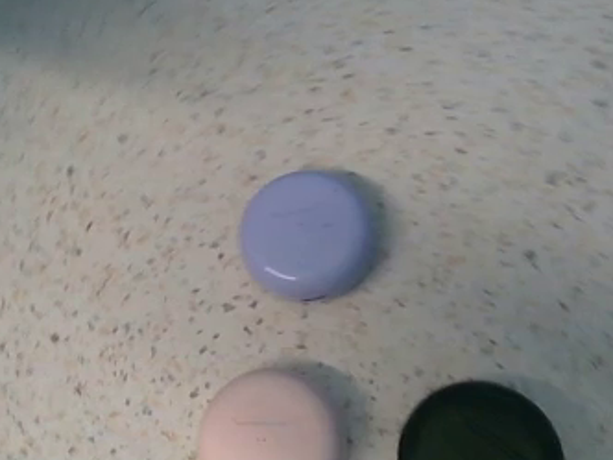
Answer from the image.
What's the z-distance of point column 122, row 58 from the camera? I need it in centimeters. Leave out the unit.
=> 32.7
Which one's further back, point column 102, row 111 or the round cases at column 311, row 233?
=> point column 102, row 111
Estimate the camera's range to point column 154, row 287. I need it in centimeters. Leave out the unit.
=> 27.9
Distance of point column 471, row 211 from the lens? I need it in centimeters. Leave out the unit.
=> 27.4
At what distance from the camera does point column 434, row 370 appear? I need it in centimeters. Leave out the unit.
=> 25.2
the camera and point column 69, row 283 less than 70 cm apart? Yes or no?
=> Yes.
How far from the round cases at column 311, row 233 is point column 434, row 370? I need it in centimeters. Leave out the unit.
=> 6.3
